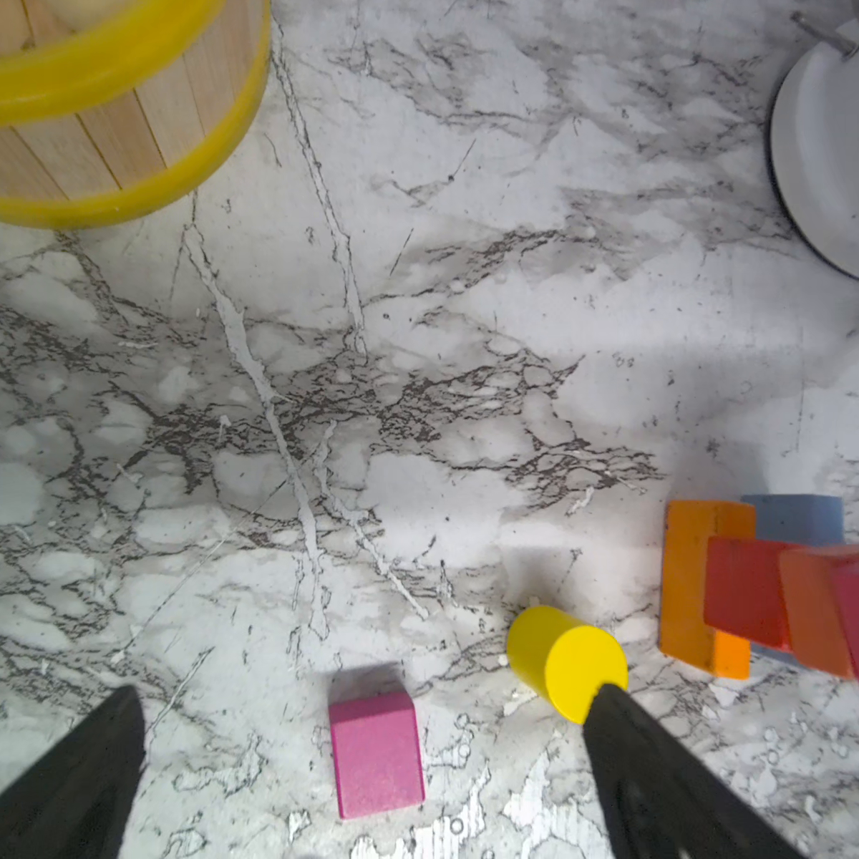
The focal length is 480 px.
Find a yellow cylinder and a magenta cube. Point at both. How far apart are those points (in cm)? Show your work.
Yellow cylinder: pixel (566, 659), depth ≈ 16.0 cm
Magenta cube: pixel (376, 743), depth ≈ 16.5 cm
Gap across the image ≈ 6.9 cm
Depth gap = 16.5 − 16.0 = 0.5 cm
Distance = √(gap across the image² + depth gap²) = √(6.9² + 0.5²) = 6.9 cm
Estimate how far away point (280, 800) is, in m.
0.173
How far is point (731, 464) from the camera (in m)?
0.208
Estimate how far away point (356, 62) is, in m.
0.206
